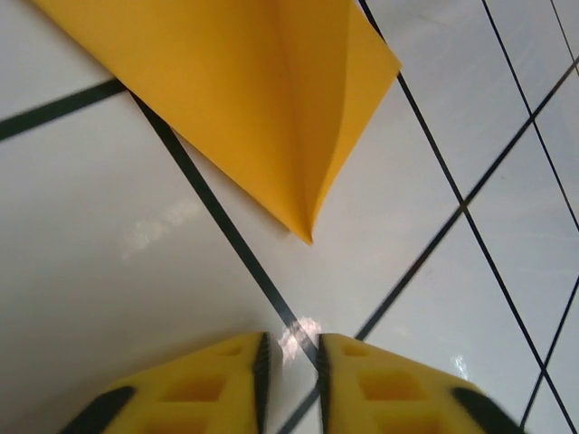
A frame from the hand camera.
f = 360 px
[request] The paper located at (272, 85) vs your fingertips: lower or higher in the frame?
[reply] The paper located at (272, 85) is higher in the frame.
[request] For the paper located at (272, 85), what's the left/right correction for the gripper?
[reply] Just about 6 mm left.
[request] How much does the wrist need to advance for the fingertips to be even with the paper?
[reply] About 48 mm along the axis.
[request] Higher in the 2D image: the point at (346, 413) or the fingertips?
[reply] In the 2D image, the fingertips appear higher than the point at (346, 413).
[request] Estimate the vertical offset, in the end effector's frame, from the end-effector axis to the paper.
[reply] Shift 60 mm up to line up.
